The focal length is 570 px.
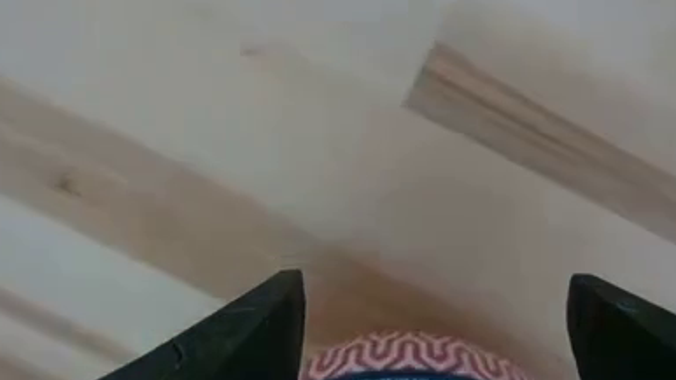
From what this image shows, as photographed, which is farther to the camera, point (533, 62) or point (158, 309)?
point (158, 309)

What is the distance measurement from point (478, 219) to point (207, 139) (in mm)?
92

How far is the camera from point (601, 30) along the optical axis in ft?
0.544

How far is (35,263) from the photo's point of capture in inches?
8.27

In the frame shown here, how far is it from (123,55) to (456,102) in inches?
4.20

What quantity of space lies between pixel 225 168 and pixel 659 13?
0.142 meters

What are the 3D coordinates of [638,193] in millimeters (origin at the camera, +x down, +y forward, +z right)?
(1, 175, 96)

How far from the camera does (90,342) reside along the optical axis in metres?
0.215

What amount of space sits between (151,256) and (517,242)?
12.5 cm

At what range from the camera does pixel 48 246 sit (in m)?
0.208

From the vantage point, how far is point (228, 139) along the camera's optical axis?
0.621 feet

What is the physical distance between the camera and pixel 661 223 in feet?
0.580

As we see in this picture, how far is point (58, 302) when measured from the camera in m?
0.213

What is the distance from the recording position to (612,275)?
0.183 meters

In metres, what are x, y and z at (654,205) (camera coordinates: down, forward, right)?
(0.005, 0.176, 0.101)

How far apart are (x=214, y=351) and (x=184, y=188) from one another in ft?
0.421

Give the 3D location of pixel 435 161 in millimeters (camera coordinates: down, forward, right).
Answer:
(-9, 182, 31)

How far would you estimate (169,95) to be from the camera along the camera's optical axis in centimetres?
18.9

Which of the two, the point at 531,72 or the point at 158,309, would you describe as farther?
the point at 158,309

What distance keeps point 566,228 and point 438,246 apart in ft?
0.138
